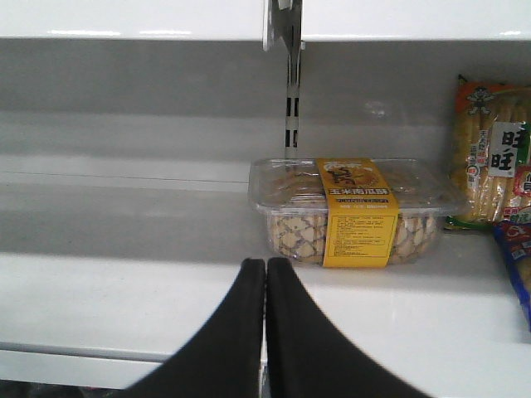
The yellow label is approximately 7.2 cm in width.
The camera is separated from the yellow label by 42.7 cm.
